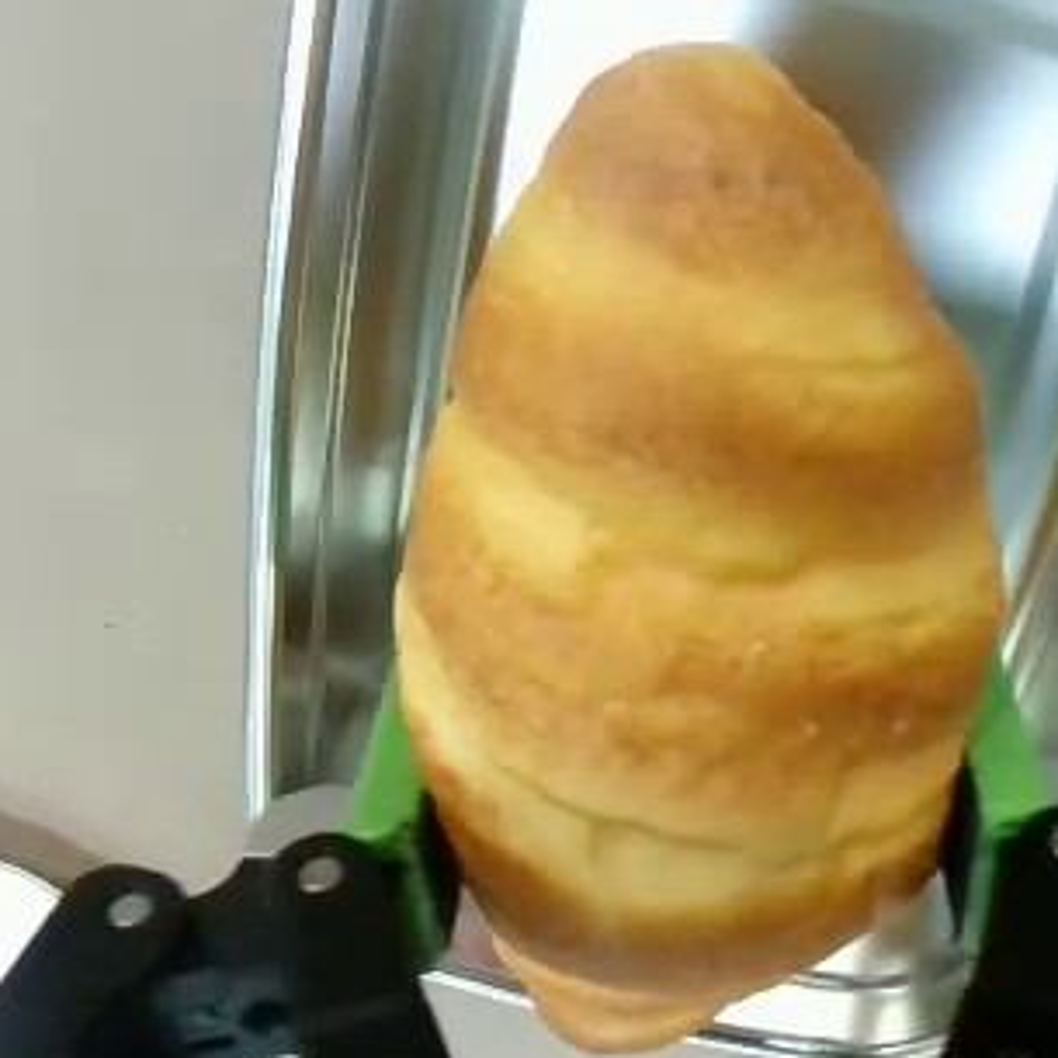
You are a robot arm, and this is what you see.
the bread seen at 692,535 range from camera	0.096 metres
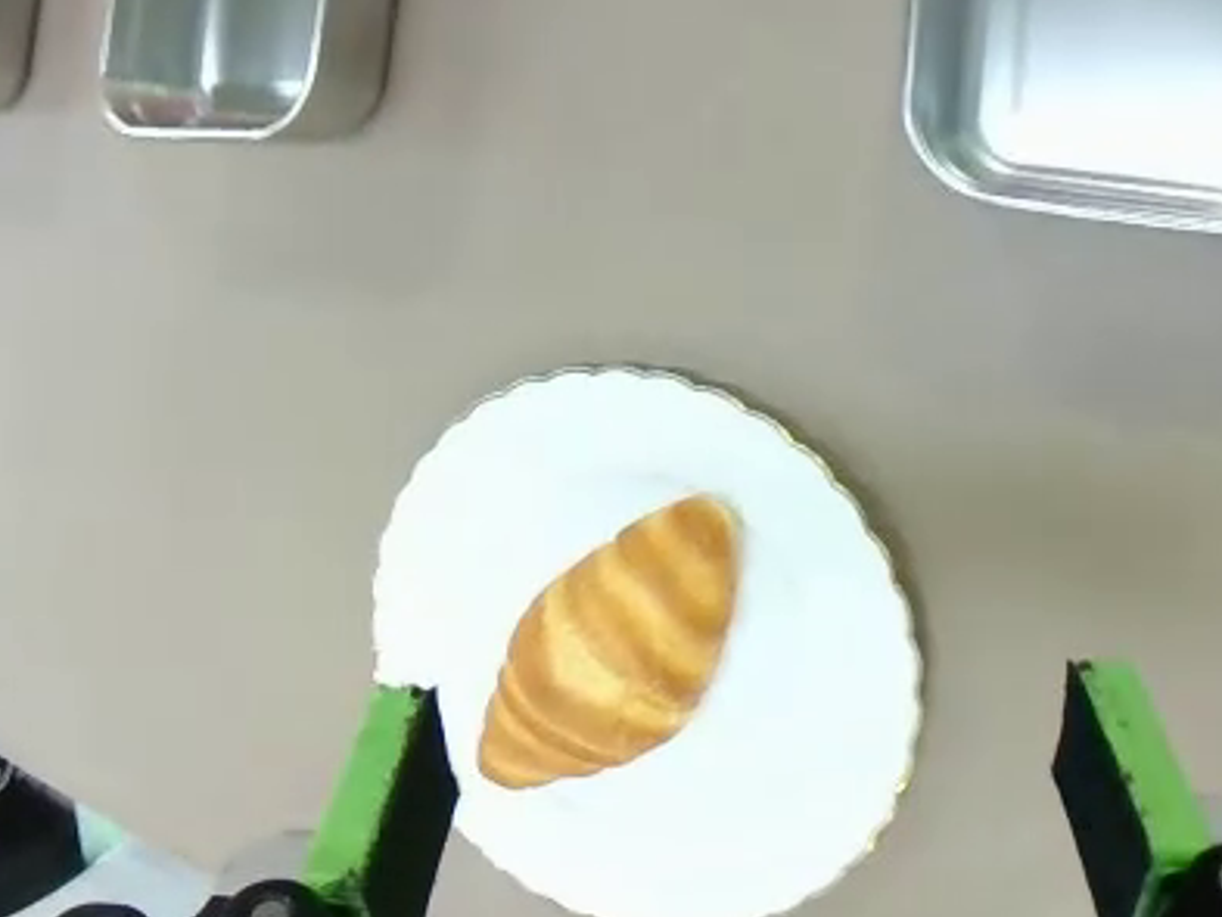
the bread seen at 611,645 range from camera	0.379 metres
